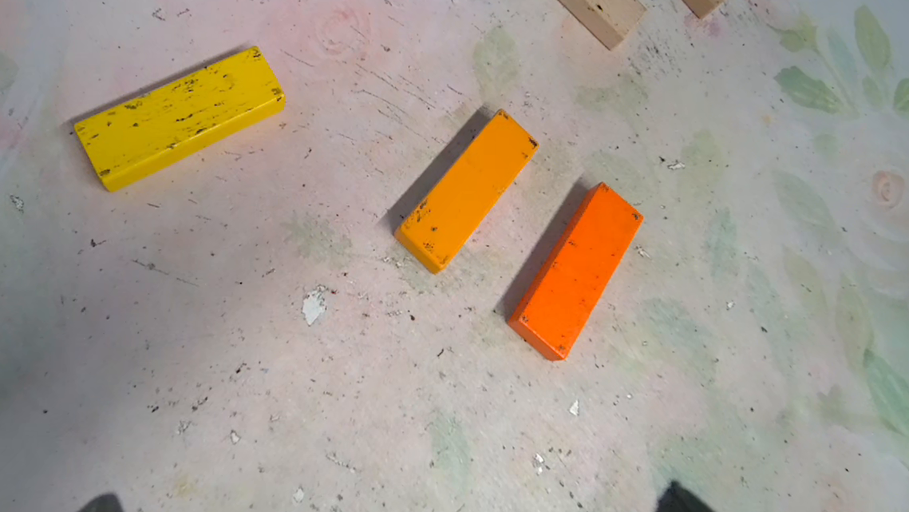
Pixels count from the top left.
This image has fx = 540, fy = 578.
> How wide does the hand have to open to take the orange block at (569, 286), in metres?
roughly 0.031 m
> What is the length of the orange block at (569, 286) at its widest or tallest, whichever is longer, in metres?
roughly 0.089 m
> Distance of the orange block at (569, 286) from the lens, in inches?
roughly 10.4 in
